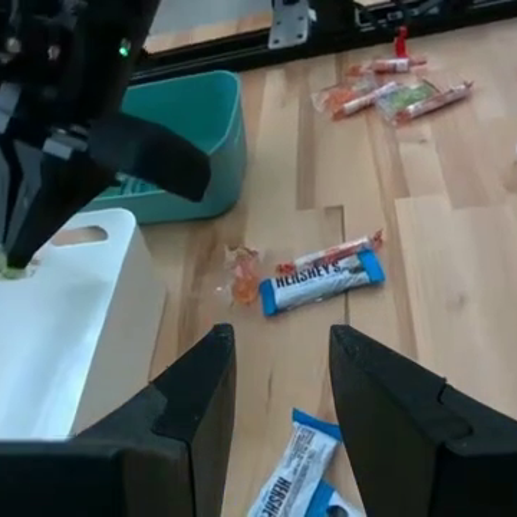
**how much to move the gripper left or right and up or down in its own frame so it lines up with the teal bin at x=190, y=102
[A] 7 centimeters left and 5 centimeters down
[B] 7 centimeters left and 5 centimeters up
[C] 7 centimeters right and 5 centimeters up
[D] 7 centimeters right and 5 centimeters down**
[B]

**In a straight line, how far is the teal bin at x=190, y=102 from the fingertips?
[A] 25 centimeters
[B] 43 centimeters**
[B]

